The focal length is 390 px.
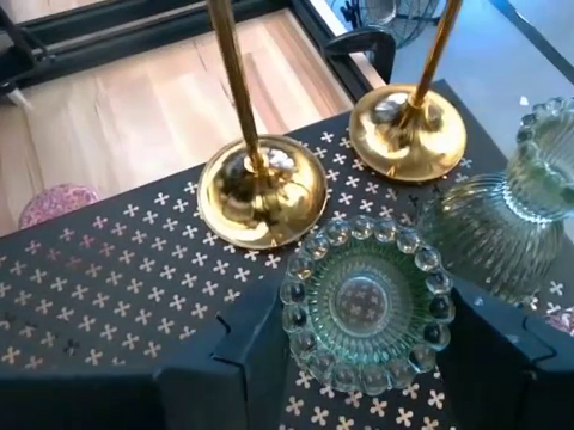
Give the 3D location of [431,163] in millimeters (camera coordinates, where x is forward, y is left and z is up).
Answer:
(200, -77, 28)

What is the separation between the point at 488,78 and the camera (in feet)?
4.953

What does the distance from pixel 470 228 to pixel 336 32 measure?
345 millimetres

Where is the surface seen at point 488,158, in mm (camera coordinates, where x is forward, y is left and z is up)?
(208, -114, 32)

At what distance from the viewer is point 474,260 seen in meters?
0.158

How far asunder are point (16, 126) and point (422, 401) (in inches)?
17.75

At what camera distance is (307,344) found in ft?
0.271

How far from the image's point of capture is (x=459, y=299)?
0.258 ft

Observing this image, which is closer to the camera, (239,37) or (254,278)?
(254,278)

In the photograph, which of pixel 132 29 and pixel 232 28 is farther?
pixel 132 29

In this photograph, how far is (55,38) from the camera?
1.473 feet

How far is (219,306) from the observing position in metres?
0.183

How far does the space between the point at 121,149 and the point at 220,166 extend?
0.234 meters

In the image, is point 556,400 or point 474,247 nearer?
point 556,400

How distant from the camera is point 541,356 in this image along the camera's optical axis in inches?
2.18

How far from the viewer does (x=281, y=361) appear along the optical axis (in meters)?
0.084

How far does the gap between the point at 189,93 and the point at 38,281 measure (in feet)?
0.913

